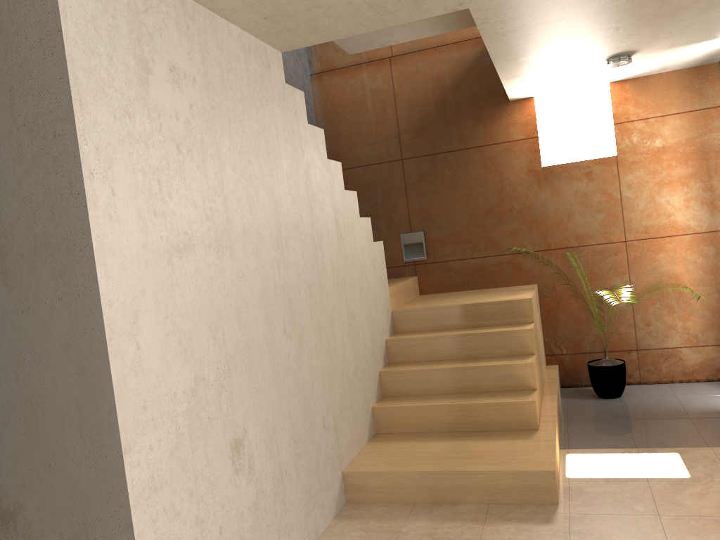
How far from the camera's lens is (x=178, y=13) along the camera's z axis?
242 centimetres

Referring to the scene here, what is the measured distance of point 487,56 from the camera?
5410 millimetres

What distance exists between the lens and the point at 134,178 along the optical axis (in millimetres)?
2060

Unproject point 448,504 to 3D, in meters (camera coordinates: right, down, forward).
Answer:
(0.47, 1.25, 3.32)

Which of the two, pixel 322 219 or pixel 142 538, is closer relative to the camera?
pixel 142 538

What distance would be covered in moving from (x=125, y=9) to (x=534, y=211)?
4022 mm

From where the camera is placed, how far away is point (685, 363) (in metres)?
5.12

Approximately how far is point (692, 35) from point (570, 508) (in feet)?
9.97

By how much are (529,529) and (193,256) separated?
2.00 meters

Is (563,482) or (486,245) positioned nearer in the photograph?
(563,482)

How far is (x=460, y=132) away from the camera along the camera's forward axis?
553 centimetres

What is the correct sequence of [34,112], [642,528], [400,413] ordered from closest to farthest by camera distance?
[34,112], [642,528], [400,413]

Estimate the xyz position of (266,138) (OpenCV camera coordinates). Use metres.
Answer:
(-0.46, -0.64, 3.04)

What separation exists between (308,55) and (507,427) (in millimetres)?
3919

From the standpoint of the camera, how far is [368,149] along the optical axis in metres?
5.80

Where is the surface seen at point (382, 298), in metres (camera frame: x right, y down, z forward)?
(0.16, 0.21, 4.61)

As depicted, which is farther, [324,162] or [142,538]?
[324,162]

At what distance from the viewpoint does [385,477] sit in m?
3.44

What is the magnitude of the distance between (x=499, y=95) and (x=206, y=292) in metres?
3.85

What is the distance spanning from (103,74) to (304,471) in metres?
2.00

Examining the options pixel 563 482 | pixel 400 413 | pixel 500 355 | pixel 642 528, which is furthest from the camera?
pixel 500 355

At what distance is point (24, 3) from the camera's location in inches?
73.0

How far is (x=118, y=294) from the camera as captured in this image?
1927 mm
